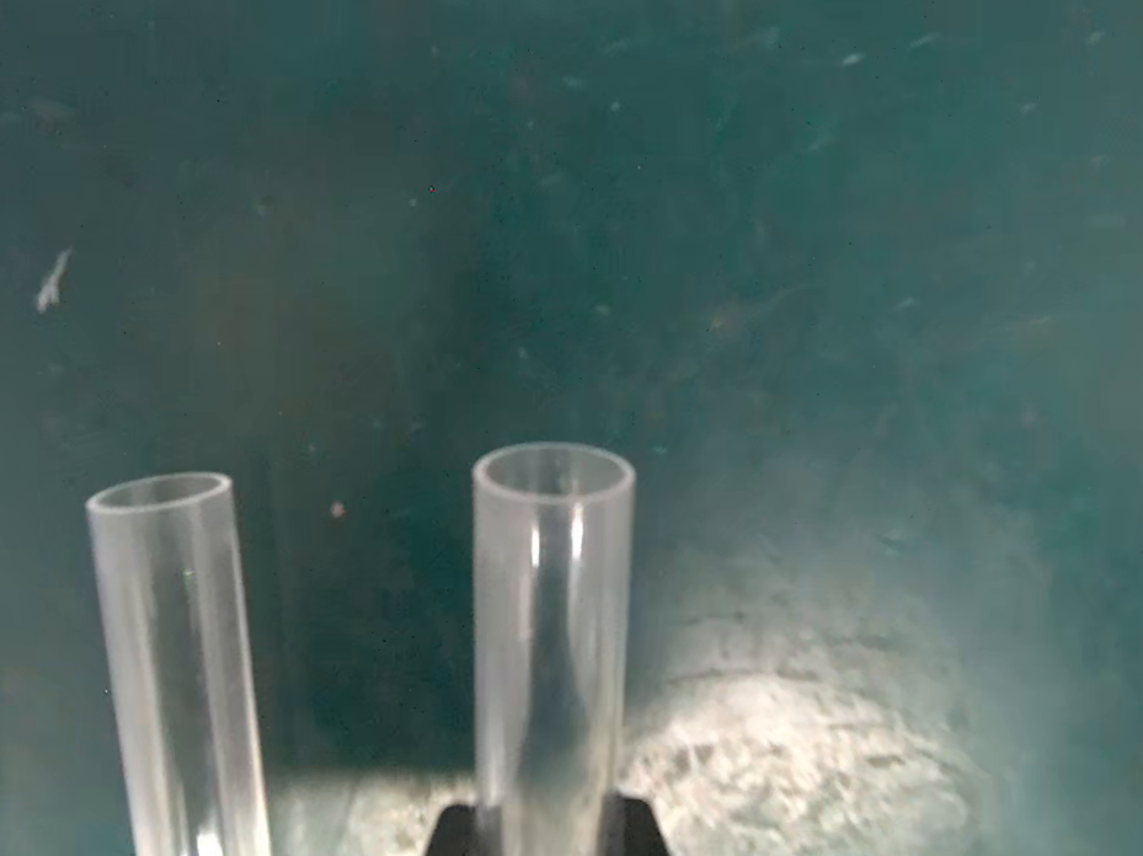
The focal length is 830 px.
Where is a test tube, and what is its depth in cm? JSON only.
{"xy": [159, 520], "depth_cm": 9.6}
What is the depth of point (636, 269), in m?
0.097
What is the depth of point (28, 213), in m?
0.094
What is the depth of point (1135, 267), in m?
0.099
